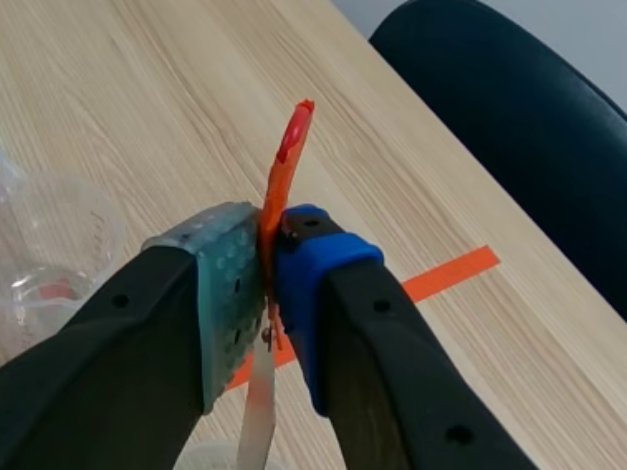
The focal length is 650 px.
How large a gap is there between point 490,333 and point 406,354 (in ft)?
1.43

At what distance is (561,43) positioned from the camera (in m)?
0.99

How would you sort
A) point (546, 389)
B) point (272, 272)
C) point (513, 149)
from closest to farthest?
point (272, 272)
point (546, 389)
point (513, 149)

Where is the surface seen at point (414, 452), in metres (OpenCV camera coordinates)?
(0.010, 0.021, 0.062)

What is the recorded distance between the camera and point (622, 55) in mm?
993

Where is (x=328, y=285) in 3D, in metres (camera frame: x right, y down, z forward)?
(0.002, 0.008, 0.098)

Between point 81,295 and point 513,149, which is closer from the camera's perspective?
point 81,295

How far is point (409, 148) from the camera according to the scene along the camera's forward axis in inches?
23.58

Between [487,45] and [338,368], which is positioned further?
[487,45]

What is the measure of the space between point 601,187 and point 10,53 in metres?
0.53

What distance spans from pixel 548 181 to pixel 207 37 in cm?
35.7

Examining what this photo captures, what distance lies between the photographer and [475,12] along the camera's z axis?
64.5 centimetres

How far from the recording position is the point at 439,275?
514mm

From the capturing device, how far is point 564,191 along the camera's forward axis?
1.922 feet

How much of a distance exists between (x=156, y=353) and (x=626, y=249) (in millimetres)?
545

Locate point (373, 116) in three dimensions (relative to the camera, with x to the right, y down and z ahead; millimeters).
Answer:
(57, -113, 615)

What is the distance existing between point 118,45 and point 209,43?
0.09 m

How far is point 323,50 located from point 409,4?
0.11 meters

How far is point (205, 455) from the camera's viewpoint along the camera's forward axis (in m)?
0.39

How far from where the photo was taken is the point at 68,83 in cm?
55.6

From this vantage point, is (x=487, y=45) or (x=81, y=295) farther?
(x=487, y=45)

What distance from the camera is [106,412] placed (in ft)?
0.26

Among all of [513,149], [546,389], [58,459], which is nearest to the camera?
[58,459]
